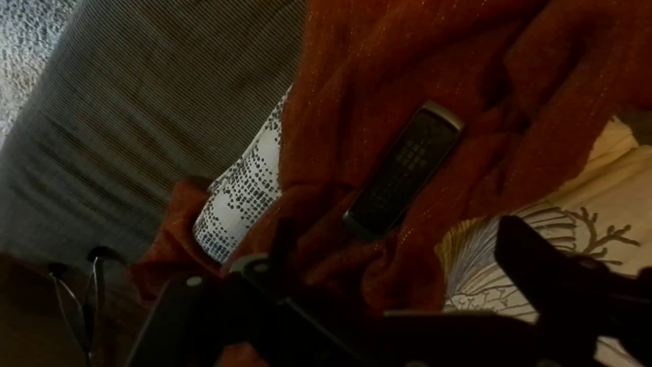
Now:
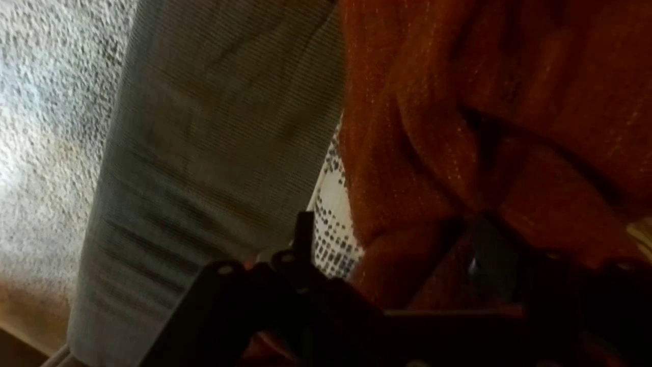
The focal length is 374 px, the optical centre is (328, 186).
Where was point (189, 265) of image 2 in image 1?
[121, 176]
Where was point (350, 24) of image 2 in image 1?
[311, 26]
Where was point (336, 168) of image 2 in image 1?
[275, 128]
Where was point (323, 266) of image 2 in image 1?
[248, 198]
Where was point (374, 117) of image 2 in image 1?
[311, 105]
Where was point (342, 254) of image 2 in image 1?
[264, 192]
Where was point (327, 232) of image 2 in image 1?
[257, 174]
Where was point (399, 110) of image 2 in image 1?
[328, 105]
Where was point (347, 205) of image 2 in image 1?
[277, 158]
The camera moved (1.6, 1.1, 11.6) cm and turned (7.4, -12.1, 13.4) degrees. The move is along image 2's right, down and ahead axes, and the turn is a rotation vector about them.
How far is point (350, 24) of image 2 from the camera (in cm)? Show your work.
Same point in image 1: (311, 26)
Lens distortion: small
With the camera's turn undone = (311, 26) rotated by (-7.4, 12.1, -13.4) degrees = (359, 79)
Parallax in y = 79 - 24 = 55 px
Pixels from centre = 79 - 186 = -107 px
Depth = (focal length · move down - pixels from centre · move ahead) / parallax = (374 · 1.1 - (-107) · 11.6) / 55 = (411.4 - (-1241.2)) / 55 = 1652.6 / 55 = 30.0 cm
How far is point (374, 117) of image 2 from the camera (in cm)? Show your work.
Same point in image 1: (311, 105)
Lens distortion: small
With the camera's turn undone = (311, 105) rotated by (-7.4, 12.1, -13.4) degrees = (377, 151)
Parallax in y = 151 - 117 = 34 px
Pixels from centre = 151 - 186 = -35 px
Depth = (focal length · move down - pixels from centre · move ahead) / parallax = (374 · 1.1 - (-35) · 11.6) / 34 = (411.4 - (-406)) / 34 = 817.4 / 34 = 24.0 cm
